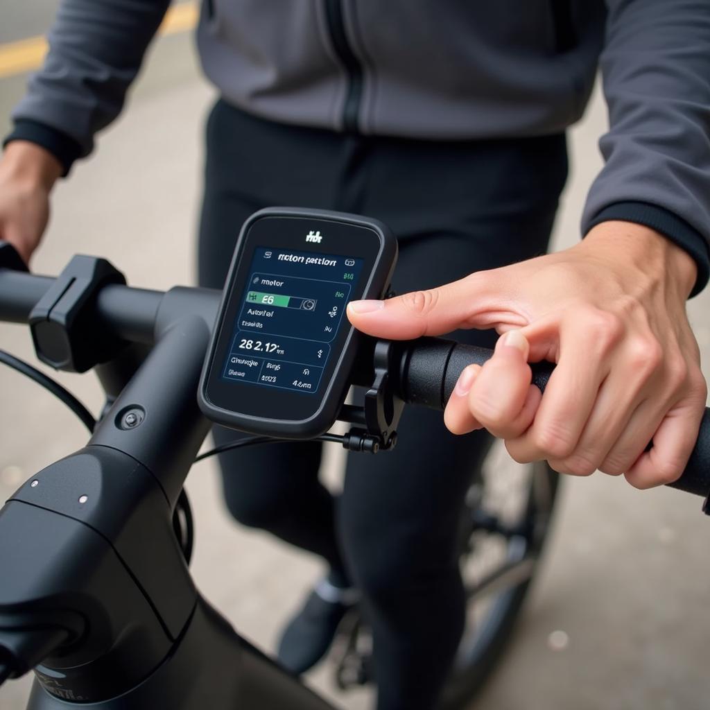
distance the handlebar clamp @ (75, 317) and the black plastic housing @ (345, 344)
In mm, please.
143 mm
Estimate the distance between the camera and the handlebar clamp @ (75, 317). In mm, please.
537 mm
Guess how far the display screen @ (290, 317) is from the lens. In mm, please.
487 mm
